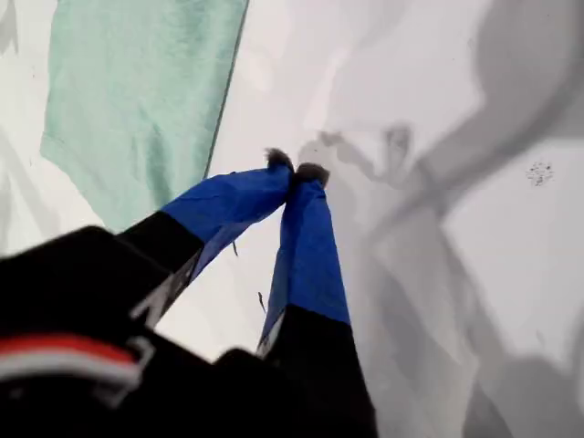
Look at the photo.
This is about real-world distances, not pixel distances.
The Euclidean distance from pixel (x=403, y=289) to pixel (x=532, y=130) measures 7.4cm.
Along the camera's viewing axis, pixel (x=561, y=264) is 13.6cm out.
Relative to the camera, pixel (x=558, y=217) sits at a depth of 13.4cm.
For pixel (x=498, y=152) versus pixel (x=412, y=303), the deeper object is pixel (x=412, y=303).
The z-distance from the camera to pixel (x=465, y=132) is 14.6cm.
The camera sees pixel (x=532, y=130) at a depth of 13.3cm.
